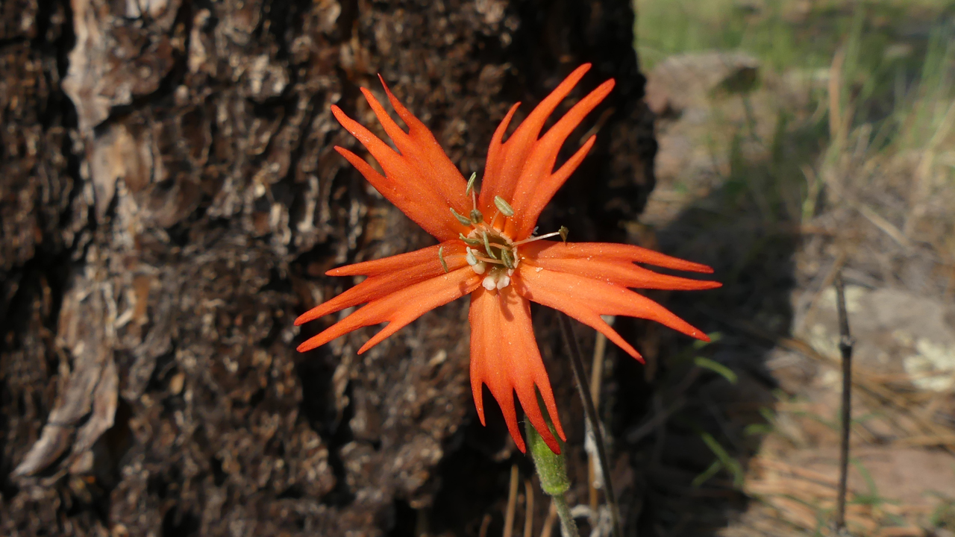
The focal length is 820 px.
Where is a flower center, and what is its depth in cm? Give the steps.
Location: (492, 243)
Endpoints: (468, 180), (508, 285)
Span in the image = √((508 − 468)² + (285 − 180)²) = 112 px
True span ≈ 1.2 cm
Depth = focal length × true span ÷ span in the image = 820 × 1.2 ÷ 112 = 8.8 cm
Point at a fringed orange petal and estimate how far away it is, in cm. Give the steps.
Location: (609, 254)
Endpoints: (522, 245), (712, 269)
Span in the image = √((712 − 522)² + (269 − 245)²) = 192 px
True span ≈ 1.9 cm
Depth = focal length × true span ÷ span in the image = 820 × 1.9 ÷ 192 = 8.1 cm
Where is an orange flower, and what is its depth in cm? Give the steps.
Location: (495, 253)
Endpoints: (335, 147), (705, 339)
Span in the image = √((705 − 335)² + (339 − 147)²) = 417 px
True span ≈ 4.5 cm
Depth = focal length × true span ÷ span in the image = 820 × 4.5 ÷ 417 = 8.8 cm
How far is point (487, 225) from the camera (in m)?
0.09
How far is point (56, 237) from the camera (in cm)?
13.8
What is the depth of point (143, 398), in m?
0.14
